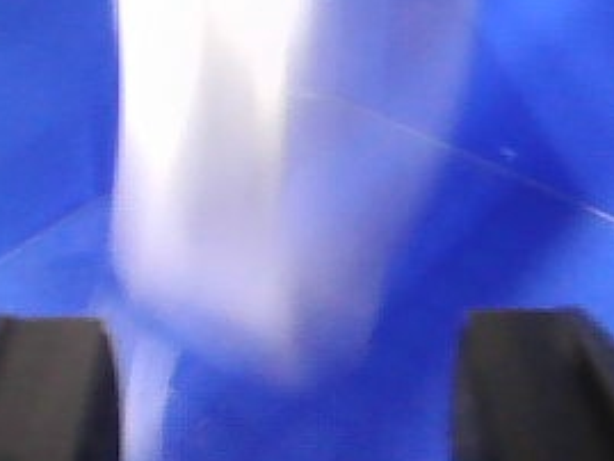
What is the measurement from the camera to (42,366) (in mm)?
105

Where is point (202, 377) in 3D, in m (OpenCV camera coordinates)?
(-0.037, 0.050, 0.403)

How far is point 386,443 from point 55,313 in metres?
0.137

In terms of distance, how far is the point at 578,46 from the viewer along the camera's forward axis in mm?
439

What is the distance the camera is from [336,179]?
1.607ft

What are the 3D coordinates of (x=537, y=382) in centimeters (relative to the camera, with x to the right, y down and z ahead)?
(2.0, 1.3, 10.4)

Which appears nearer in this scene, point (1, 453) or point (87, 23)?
point (1, 453)

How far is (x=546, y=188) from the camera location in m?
0.482

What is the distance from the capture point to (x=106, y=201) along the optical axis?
1.505 feet

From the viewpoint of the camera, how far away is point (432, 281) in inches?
17.55

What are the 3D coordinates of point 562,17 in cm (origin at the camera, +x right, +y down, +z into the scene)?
(9.9, -8.3, 43.6)

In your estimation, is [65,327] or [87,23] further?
[87,23]

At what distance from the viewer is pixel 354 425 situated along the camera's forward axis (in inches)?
15.41

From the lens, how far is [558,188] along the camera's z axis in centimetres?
47.9

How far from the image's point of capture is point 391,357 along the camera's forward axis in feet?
1.367

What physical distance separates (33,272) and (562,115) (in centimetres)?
21.7

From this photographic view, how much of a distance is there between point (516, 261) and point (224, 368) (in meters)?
0.126

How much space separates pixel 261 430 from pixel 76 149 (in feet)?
0.427

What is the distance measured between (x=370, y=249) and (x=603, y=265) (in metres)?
0.090

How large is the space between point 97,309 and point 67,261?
0.026m
